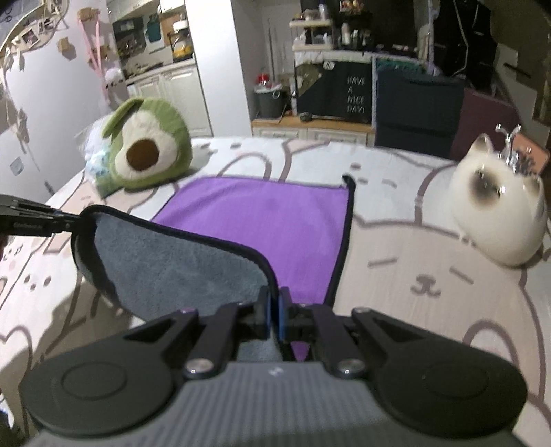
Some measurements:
**Question:** Report the depth value at the grey underside at pixel column 165, row 261.
**Answer:** 0.183 m.

**Question:** Tell me if the spot at pixel column 236, row 150 is beyond 0.9 m from the camera. Answer yes or no.
**Answer:** No.

**Question:** Give the 3D distance separating the grey underside at pixel column 165, row 261 and the spot at pixel column 112, row 64.
**Answer:** 1.244 m.

**Question:** Is it the case that the spot at pixel column 362, row 114 is closer to the camera than the spot at pixel column 112, row 64? Answer yes or no.
**Answer:** No.

**Question:** Guess how far the spot at pixel column 383, row 144 is from the lens.
**Answer:** 1.016 m.

